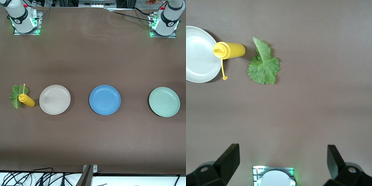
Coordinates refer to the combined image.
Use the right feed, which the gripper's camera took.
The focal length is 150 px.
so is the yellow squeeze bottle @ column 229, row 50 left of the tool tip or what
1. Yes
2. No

1

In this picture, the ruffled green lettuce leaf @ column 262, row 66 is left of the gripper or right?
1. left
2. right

1

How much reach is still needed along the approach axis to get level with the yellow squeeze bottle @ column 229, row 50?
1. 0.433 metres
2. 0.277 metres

2

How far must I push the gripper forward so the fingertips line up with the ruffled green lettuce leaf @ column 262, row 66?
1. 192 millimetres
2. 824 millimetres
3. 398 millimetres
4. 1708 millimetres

3

